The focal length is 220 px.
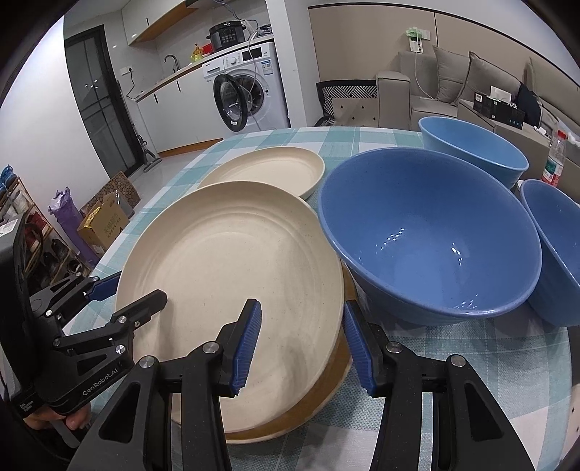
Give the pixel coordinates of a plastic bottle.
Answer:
(555,159)

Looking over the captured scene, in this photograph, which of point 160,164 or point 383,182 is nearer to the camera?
point 383,182

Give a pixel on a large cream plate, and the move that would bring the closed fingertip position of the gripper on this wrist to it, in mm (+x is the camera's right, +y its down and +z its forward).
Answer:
(232, 275), offset (-55, -16, 43)

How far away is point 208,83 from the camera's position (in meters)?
1.27

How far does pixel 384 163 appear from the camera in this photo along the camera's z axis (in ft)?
0.59

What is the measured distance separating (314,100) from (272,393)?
1.93 m

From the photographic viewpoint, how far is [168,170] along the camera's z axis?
5.968 ft

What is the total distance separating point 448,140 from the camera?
0.853ft

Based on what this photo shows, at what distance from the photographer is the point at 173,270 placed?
18.5cm

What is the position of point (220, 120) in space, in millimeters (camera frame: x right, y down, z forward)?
(-709, -1158, 1629)

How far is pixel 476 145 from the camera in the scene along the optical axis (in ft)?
0.79

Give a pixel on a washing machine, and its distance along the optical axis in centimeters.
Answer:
(250, 94), 124.2 centimeters

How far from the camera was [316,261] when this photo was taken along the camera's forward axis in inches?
6.19

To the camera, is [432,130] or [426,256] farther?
[432,130]

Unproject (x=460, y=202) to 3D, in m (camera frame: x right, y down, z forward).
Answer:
(0.150, -0.045, 0.166)

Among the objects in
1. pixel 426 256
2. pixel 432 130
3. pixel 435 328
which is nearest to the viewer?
pixel 435 328

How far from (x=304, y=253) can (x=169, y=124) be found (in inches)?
99.31

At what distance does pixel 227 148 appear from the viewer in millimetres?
498

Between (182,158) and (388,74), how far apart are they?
2.06 meters

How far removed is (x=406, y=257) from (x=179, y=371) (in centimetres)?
18.6
